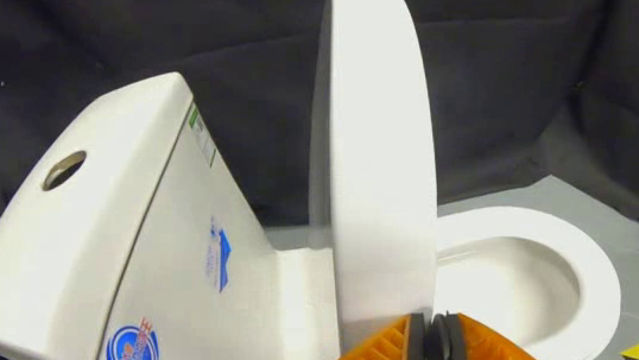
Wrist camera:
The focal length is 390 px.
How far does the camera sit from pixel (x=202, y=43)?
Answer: 27.5 inches
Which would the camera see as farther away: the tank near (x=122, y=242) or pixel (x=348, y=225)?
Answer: The tank near (x=122, y=242)
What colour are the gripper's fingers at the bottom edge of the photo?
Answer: Orange
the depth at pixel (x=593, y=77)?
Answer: 36.0 inches
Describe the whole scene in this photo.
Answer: A white toilet is seen from above at a tilt, with its tank on the left, a raised lid in the middle and the bowl on the right. Dark fabric hangs behind it, and the tips of a gripper reach in from the bottom edge. The tank has a round hole in its top and some stickers on its front.
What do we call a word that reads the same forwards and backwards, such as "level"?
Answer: A word that reads the same in both directions is called a palindrome.
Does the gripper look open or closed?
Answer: Closed, or nearly so
